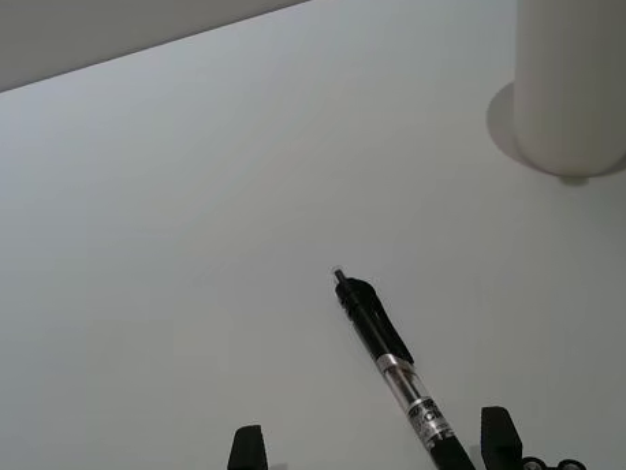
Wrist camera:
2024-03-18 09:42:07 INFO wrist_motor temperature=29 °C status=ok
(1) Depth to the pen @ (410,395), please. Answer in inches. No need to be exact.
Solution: About 8 inches.
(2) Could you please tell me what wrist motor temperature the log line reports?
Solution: The log line reports a wrist motor temperature of 29 °C.
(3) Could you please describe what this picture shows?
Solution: A black retractable pen with a clear section lies on a plain pale surface, with dark gripper fingertips at the bottom edge and part of a white, rounded object at the upper right.
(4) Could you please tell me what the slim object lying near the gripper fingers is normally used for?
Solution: It is normally used for writing.
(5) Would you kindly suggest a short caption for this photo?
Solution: A black pen on a pale tabletop, seen from a gripper camera.
